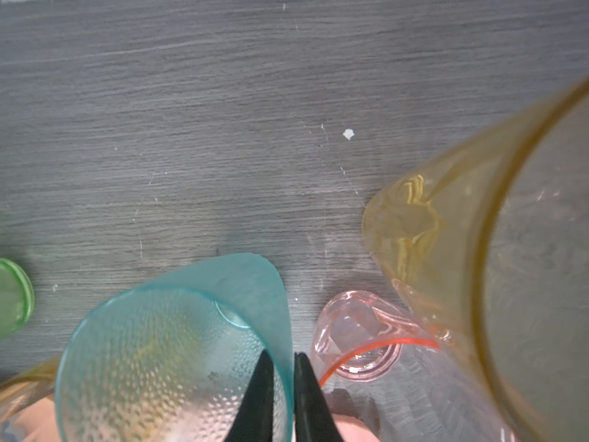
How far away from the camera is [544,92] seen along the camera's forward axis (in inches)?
6.91

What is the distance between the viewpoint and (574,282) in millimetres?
181

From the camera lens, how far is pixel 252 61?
7.16 inches

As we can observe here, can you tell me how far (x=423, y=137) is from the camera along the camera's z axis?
180mm

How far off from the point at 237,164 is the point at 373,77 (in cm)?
11.4

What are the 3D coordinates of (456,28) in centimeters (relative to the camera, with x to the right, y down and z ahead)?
(11.2, -12.4, 17.6)

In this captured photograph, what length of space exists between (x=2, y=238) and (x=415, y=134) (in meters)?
0.338

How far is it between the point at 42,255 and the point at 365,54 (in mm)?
294

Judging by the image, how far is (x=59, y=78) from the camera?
0.617 ft

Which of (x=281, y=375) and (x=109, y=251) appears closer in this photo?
(x=281, y=375)

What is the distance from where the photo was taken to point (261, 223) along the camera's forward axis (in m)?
0.187

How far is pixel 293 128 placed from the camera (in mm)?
183

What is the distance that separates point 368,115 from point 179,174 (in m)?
0.147

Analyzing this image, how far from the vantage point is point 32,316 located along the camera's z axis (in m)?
0.200

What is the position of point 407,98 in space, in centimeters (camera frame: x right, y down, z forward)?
(8.0, -8.2, 17.9)

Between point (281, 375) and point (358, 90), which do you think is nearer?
point (281, 375)

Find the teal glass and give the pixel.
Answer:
(161, 364)

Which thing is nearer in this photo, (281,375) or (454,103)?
(281,375)
